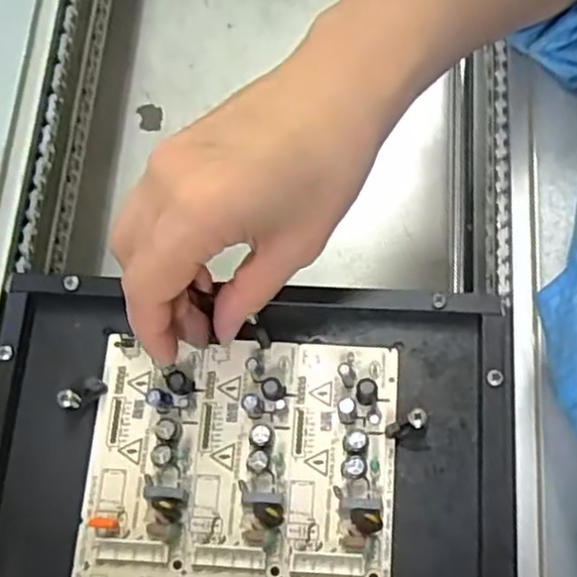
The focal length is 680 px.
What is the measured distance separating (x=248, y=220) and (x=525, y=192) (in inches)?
6.28

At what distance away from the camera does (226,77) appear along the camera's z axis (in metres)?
0.515

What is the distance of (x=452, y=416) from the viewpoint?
29.9 cm

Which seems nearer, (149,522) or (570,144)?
(149,522)

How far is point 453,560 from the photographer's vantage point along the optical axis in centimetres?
27.8

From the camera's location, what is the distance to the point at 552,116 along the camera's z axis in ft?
1.126

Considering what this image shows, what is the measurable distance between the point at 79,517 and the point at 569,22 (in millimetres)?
316

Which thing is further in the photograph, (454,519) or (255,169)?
(454,519)

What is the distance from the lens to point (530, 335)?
0.308m

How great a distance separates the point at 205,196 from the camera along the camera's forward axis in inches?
9.41

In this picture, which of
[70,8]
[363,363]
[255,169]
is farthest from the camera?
[70,8]

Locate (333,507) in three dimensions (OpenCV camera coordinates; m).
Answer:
(0.020, 0.096, 0.288)

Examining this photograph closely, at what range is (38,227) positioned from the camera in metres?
0.356

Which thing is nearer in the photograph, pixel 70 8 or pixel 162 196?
pixel 162 196

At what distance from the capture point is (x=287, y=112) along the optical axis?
25.4 cm

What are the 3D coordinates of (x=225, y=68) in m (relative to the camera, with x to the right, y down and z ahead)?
(-0.045, -0.158, 0.516)

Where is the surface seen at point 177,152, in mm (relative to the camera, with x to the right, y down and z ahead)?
(-39, -47, 249)

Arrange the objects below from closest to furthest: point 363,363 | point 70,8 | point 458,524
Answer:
point 458,524 → point 363,363 → point 70,8

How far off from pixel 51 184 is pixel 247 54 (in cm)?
21.6

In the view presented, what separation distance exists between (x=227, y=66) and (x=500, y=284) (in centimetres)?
28.6

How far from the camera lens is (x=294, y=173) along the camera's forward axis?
0.248 metres

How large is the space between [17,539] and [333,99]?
0.228 metres

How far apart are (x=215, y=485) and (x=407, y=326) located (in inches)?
4.51
